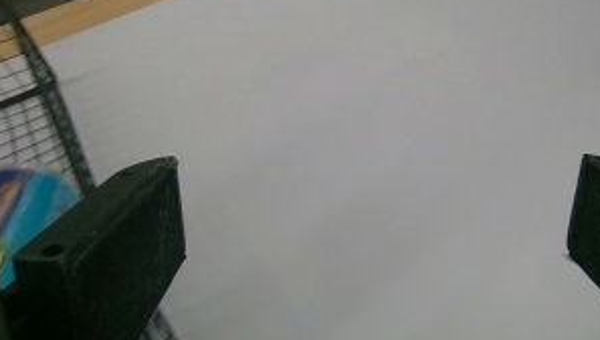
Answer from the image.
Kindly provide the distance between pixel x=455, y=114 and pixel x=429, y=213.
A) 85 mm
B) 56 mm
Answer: A
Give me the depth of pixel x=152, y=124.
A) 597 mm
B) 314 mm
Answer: B
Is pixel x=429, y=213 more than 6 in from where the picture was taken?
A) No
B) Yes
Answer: B
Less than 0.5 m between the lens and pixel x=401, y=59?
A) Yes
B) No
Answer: A
